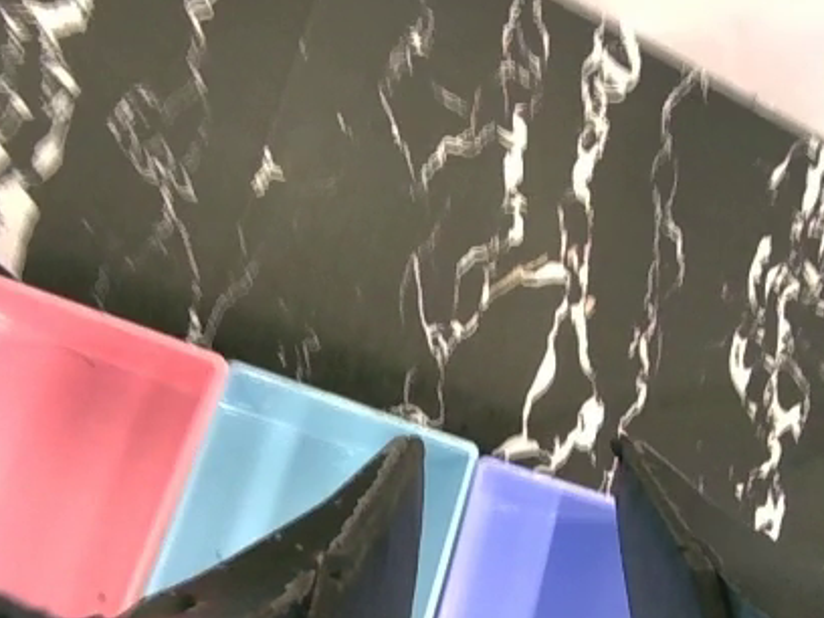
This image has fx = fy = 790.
Operator: If the pink bin at 37,429 were shoved to the left across the picture, would it head toward the edge or the middle?
Robot: The edge
Operator: To set a cup down as far from the light blue bin at 287,443 as possible, which side of the image should it go on, left or right?
Robot: Right
